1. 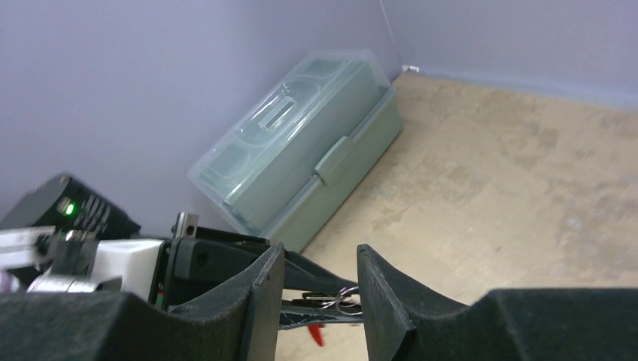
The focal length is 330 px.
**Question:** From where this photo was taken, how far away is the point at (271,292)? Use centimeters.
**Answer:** 11 cm.

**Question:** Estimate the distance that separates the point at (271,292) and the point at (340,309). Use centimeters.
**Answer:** 11 cm.

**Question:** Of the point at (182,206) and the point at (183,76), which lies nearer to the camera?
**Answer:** The point at (183,76).

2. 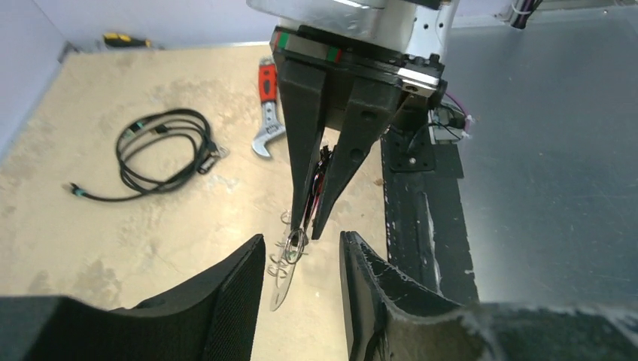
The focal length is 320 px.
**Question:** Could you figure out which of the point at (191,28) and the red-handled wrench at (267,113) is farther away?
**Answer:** The point at (191,28).

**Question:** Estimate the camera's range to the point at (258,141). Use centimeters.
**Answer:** 56 cm.

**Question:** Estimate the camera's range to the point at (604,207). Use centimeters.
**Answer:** 46 cm.

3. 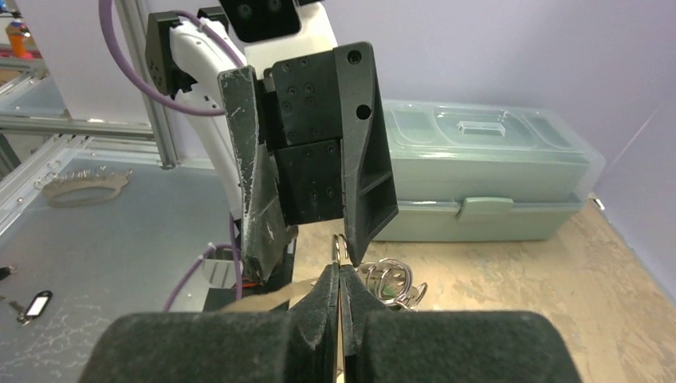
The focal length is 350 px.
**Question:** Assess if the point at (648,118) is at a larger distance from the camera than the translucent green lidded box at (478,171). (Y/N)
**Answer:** Y.

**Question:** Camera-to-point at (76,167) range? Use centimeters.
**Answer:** 73 cm.

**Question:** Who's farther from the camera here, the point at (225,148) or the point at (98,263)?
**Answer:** The point at (98,263).

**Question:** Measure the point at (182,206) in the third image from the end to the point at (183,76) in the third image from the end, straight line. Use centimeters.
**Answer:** 27 cm.

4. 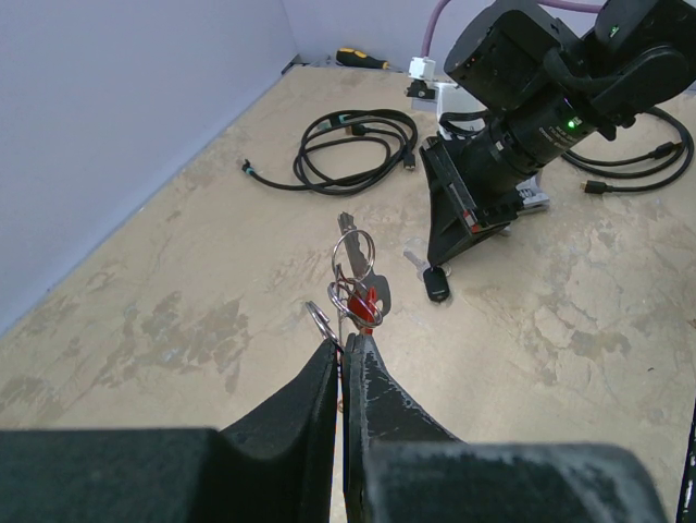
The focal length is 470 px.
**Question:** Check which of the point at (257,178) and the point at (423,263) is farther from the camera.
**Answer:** The point at (257,178).

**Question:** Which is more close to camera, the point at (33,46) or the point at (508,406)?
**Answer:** The point at (508,406).

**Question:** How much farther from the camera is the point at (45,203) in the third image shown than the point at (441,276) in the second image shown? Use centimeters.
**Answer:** 22 cm.

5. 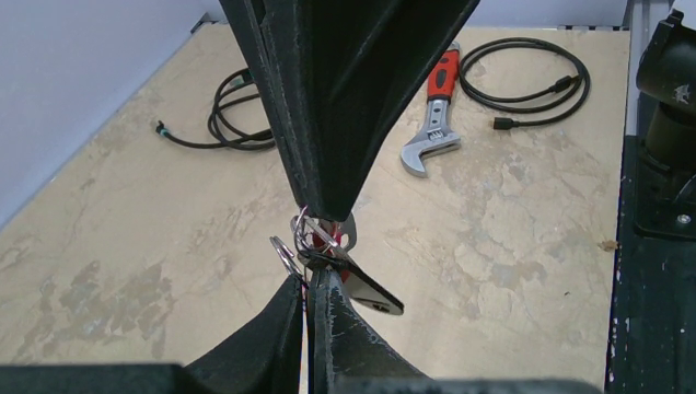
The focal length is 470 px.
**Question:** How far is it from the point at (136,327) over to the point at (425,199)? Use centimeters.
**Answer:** 32 cm.

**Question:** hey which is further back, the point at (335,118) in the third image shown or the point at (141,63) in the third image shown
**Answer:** The point at (141,63) in the third image shown.

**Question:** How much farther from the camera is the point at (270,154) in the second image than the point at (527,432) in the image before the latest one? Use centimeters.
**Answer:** 20 cm.

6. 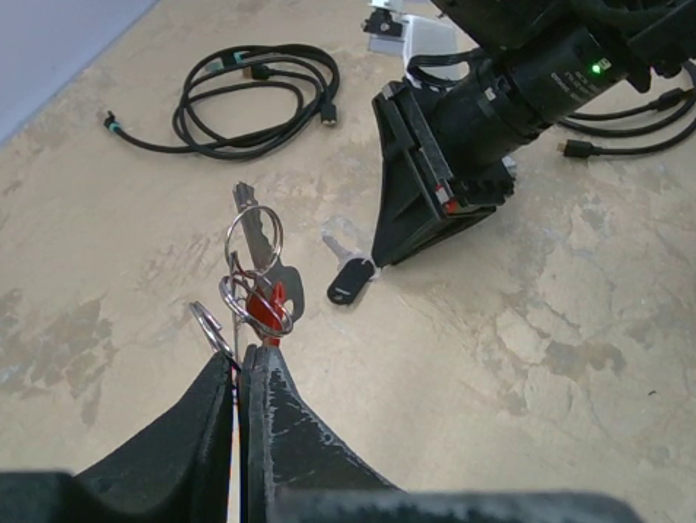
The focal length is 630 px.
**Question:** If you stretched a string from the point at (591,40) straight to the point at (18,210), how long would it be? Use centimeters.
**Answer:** 52 cm.

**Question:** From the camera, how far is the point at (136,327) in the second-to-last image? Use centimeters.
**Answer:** 46 cm.

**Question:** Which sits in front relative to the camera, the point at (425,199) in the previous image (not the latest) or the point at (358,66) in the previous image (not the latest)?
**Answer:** The point at (358,66) in the previous image (not the latest).

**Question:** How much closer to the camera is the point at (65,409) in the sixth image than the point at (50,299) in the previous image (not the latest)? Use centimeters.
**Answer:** 7 cm.

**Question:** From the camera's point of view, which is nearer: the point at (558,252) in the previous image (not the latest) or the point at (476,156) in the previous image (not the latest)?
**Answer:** The point at (558,252) in the previous image (not the latest).

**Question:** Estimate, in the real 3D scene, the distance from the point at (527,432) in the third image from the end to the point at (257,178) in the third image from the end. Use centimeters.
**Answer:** 48 cm.

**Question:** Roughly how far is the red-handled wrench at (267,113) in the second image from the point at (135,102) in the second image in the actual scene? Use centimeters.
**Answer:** 29 cm.

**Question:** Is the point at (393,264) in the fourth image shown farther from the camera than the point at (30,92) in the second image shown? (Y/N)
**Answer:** N.

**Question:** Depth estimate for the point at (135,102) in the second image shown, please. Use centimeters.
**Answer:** 65 cm.

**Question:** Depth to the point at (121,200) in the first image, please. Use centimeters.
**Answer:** 64 cm.

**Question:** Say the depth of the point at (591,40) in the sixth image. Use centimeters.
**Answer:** 34 cm.

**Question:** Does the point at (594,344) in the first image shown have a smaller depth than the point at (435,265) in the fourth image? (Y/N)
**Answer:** Y.

